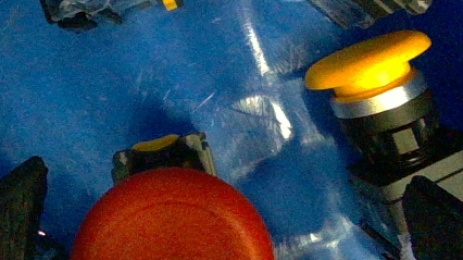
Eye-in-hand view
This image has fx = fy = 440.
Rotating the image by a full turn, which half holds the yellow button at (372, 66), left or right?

right

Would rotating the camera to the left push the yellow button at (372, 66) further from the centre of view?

yes

